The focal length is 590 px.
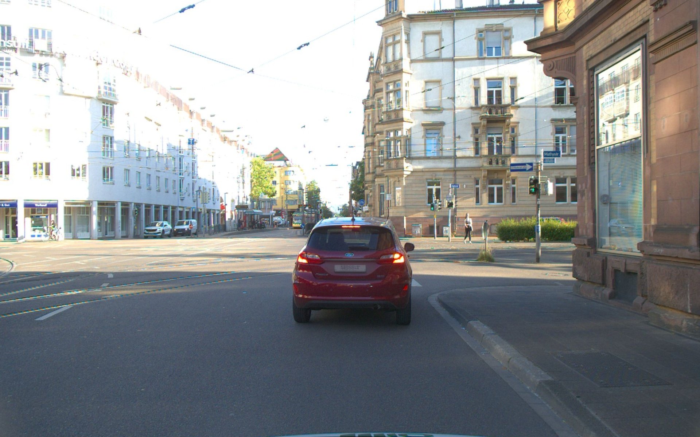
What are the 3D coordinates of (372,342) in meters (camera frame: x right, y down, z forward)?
(0.21, 1.50, 7.28)

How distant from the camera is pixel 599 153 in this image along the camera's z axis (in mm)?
10388

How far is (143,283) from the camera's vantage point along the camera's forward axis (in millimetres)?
13841

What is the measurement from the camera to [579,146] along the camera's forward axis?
1104cm

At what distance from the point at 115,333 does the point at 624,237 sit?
823cm

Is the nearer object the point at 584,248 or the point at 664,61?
the point at 664,61

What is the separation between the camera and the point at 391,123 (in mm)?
49902

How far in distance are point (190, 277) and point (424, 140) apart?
119 ft

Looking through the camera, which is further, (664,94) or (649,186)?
(649,186)

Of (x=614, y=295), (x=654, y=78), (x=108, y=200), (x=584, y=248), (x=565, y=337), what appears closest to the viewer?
(x=565, y=337)

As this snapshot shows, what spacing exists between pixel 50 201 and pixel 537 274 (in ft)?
164

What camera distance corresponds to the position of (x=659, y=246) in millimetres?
7593

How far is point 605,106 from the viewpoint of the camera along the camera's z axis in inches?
403

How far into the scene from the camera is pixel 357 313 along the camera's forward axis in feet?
30.1

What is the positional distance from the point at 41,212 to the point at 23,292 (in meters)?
46.7

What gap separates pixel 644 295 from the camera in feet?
28.5

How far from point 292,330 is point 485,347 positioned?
8.34 ft

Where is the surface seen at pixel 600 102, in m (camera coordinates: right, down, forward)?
(4.31, -1.88, 10.35)

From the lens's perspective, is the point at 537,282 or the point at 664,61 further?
the point at 537,282

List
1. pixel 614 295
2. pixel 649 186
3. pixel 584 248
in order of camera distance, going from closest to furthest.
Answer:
pixel 649 186, pixel 614 295, pixel 584 248

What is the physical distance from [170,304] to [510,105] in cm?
4172

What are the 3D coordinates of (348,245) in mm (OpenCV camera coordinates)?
(-99, 379, 7744)

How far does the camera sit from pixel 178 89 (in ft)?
254
